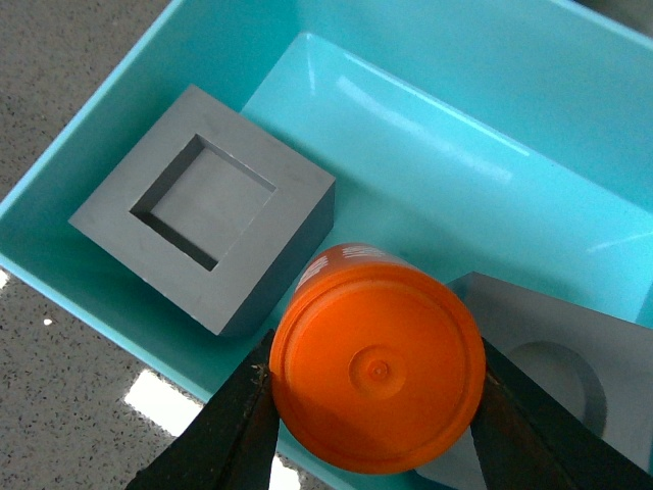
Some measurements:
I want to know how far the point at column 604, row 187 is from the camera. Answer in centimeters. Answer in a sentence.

From where the picture was taken, the point at column 604, row 187 is about 27.0 cm away.

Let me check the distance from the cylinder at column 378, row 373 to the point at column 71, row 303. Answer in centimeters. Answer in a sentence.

The straight-line distance between the cylinder at column 378, row 373 and the point at column 71, row 303 is 13.3 cm.

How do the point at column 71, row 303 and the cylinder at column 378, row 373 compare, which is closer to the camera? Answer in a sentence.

Of the point at column 71, row 303 and the cylinder at column 378, row 373, the lower depth value goes to the cylinder at column 378, row 373.

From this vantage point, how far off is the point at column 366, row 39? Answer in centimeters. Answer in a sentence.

The point at column 366, row 39 lies at roughly 27.7 cm from the camera.

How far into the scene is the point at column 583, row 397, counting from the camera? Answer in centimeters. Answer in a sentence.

From the viewpoint of this photo, the point at column 583, row 397 is 17.5 cm away.

